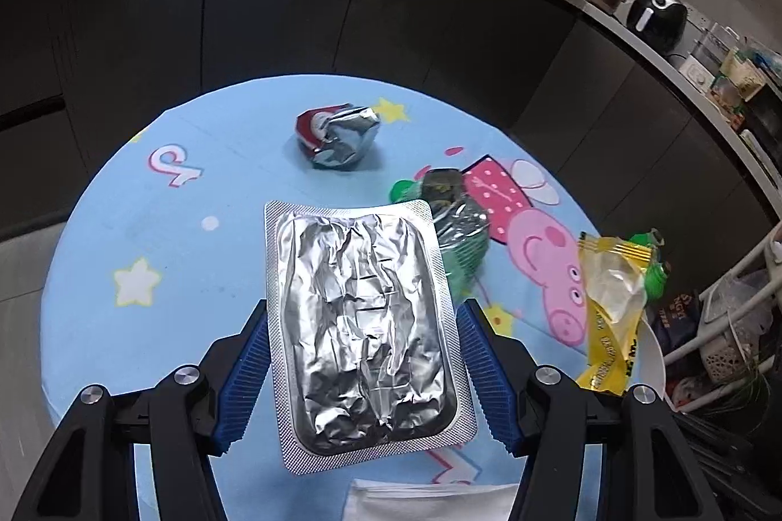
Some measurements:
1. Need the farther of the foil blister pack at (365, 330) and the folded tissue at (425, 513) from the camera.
the folded tissue
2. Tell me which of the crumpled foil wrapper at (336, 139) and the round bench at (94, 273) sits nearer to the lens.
the round bench
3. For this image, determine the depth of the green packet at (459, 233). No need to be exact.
25 centimeters
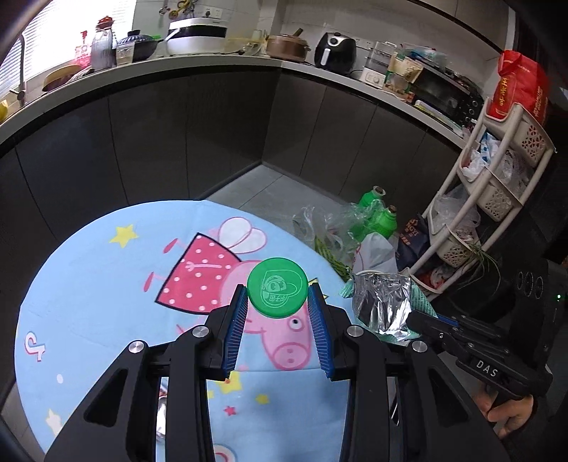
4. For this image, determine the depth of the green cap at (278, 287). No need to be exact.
12 centimeters
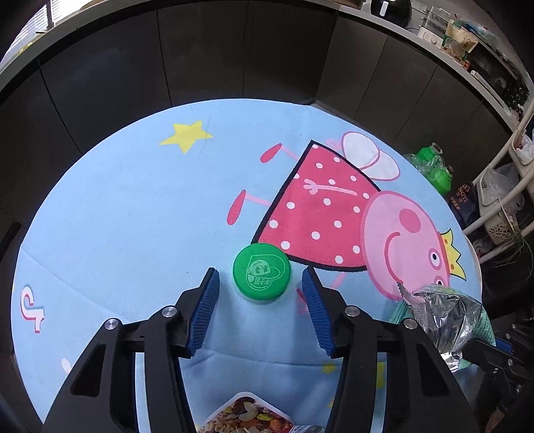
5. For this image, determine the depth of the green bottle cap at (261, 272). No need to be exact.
12 centimeters
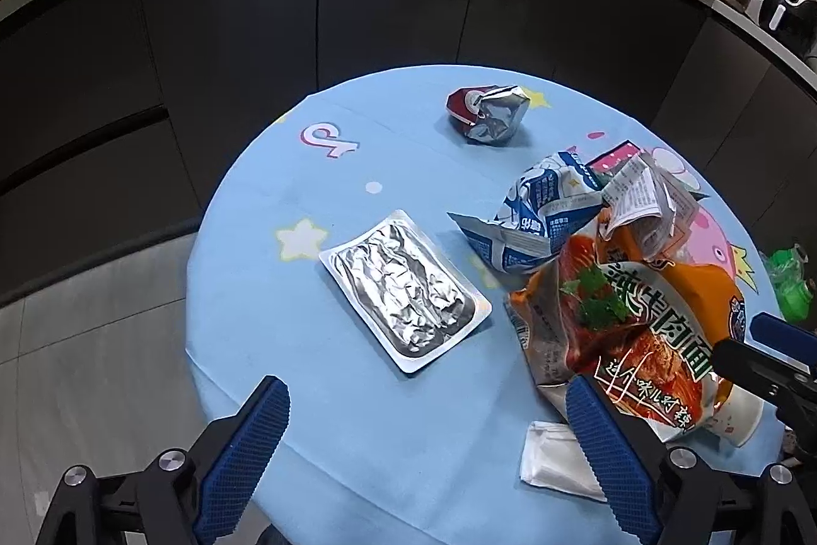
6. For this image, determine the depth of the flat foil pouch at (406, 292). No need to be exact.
24 centimeters
